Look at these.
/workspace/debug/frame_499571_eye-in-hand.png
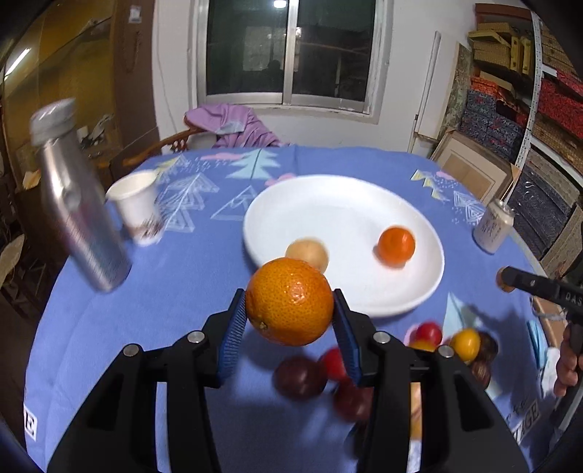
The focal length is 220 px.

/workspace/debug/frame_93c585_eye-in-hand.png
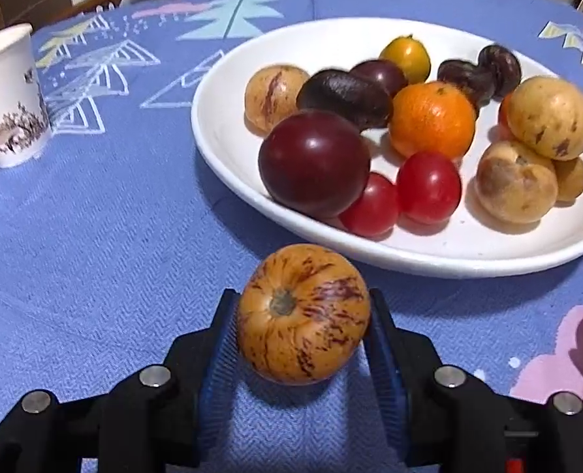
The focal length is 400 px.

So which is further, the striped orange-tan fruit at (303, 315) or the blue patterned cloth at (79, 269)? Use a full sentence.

Of the striped orange-tan fruit at (303, 315) and the blue patterned cloth at (79, 269), the more remote from the camera is the blue patterned cloth.

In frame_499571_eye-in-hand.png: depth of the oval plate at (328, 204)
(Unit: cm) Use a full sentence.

The camera sees the oval plate at (328, 204) at a depth of 34.4 cm.

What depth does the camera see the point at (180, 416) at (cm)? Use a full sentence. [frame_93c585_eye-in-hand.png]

The depth of the point at (180, 416) is 7.3 cm.

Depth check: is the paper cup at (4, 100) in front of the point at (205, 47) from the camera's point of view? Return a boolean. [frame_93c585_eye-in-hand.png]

true

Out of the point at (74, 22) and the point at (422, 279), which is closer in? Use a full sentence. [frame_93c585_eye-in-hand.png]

Measured from the camera, the closer of the point at (74, 22) and the point at (422, 279) is the point at (422, 279).

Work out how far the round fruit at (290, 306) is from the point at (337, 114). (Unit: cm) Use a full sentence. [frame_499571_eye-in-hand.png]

Taking depth into account, the round fruit at (290, 306) and the point at (337, 114) are 140.6 cm apart.

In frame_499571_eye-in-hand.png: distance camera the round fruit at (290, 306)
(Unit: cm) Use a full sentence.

Judging by eye, the round fruit at (290, 306) is 9.7 cm from the camera.

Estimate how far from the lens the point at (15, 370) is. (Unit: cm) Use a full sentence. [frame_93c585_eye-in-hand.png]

The camera depth at the point at (15, 370) is 13.9 cm.

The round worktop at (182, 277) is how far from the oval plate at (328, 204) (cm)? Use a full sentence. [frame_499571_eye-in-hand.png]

Measured in 3D, the distance from the oval plate at (328, 204) to the round worktop at (182, 277) is 23.6 cm.

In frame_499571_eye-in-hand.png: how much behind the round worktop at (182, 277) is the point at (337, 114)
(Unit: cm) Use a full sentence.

From the camera, the point at (337, 114) is more distant than the round worktop at (182, 277) by 97.4 cm.

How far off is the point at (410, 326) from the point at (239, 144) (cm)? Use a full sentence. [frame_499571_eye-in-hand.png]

Between the point at (239, 144) and the point at (410, 326), the distance is 99.1 cm.

